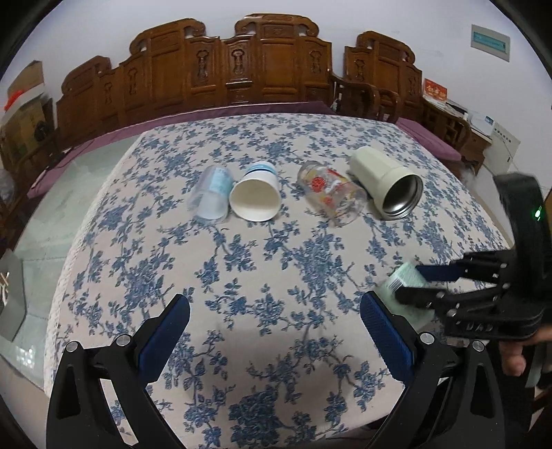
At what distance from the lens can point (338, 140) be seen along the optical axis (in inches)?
20.41

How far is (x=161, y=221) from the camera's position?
1.002ft

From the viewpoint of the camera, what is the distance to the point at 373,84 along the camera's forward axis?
110.3cm

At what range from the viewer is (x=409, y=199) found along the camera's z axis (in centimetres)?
31.7

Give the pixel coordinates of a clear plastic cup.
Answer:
[210,194]

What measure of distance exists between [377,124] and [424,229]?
566 millimetres

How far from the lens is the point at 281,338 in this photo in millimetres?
202

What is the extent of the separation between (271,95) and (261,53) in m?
0.31

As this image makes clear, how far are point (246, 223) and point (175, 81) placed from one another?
1.28 metres

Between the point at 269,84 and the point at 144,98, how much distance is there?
2.700 ft

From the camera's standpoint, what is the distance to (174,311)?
3.75 inches

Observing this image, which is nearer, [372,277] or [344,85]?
[372,277]

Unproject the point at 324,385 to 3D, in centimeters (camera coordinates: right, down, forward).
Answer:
(4.8, 15.0, 16.8)

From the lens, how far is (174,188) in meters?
0.36

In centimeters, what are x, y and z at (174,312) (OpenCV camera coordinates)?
(-5.2, 4.0, 9.5)

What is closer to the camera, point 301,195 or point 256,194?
point 256,194

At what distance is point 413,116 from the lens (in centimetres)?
121.4

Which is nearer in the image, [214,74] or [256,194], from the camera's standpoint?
[256,194]
